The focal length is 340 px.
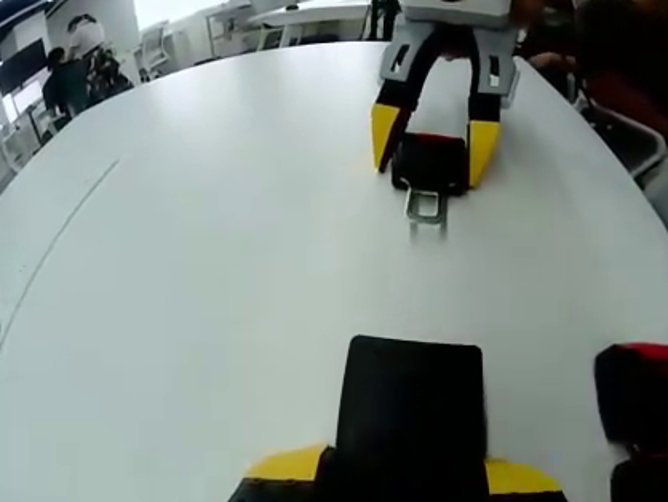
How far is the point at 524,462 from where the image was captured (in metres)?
0.10

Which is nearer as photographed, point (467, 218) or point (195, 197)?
point (467, 218)

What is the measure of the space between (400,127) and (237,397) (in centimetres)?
20.1

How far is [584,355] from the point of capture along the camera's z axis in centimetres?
12.9

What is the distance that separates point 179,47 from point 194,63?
0.32 meters

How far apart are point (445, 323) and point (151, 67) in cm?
416.6

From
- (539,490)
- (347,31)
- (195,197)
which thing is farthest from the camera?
(347,31)

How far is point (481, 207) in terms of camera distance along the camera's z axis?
20.8cm

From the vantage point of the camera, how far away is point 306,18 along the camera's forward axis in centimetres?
166.0

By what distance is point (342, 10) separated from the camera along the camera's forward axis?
63.86 inches

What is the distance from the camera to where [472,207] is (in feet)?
0.68

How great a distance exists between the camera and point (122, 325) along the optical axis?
0.18 metres

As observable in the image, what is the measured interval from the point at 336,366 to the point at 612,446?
0.14 metres

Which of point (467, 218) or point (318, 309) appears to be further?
point (467, 218)

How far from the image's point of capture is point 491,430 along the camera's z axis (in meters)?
0.12

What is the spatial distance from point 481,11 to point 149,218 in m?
0.29

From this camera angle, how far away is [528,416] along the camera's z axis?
116mm

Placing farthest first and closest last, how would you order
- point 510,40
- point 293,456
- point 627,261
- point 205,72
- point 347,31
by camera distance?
1. point 347,31
2. point 205,72
3. point 510,40
4. point 627,261
5. point 293,456

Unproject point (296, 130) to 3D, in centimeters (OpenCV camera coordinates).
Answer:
(-3.8, -11.3, 30.3)

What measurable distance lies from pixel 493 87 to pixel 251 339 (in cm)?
22.1

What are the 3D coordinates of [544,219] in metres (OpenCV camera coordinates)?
(0.139, -0.025, 0.196)

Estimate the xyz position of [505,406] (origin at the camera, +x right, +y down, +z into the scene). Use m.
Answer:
(0.073, 0.067, 0.121)

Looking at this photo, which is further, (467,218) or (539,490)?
(467,218)
